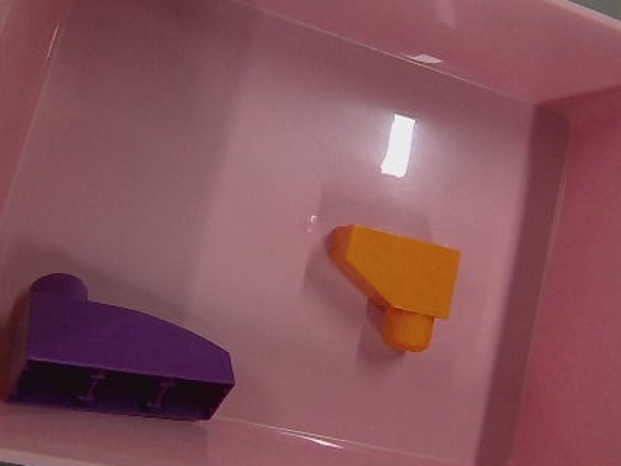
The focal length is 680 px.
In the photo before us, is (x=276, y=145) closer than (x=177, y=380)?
No

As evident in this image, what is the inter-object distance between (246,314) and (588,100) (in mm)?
236

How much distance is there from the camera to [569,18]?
319 millimetres

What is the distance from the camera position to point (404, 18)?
0.356 m

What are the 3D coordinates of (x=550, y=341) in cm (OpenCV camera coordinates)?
(14.0, 6.3, 39.6)

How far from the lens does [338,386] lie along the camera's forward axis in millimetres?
378

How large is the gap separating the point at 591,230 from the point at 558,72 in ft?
0.302

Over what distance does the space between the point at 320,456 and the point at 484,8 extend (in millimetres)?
238

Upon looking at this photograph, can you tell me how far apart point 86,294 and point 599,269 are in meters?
0.273

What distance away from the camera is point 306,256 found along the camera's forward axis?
378 millimetres

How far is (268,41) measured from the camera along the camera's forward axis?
0.380 m

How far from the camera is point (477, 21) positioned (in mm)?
340

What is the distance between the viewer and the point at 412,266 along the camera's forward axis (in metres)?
0.359

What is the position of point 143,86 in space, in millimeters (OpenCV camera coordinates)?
(-88, -78, 362)

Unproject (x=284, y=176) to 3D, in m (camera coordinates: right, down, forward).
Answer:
(-0.015, -0.032, 0.377)

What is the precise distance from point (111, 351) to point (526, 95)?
0.919 feet

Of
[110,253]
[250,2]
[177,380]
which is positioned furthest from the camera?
[250,2]

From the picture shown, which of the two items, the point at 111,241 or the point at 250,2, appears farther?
the point at 250,2

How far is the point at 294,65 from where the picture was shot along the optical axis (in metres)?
0.383

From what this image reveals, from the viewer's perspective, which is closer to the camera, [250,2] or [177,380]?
[177,380]

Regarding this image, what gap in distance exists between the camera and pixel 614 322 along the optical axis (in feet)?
1.147

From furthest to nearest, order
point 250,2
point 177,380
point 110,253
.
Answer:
point 250,2 → point 110,253 → point 177,380

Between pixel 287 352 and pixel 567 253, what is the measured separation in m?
0.176
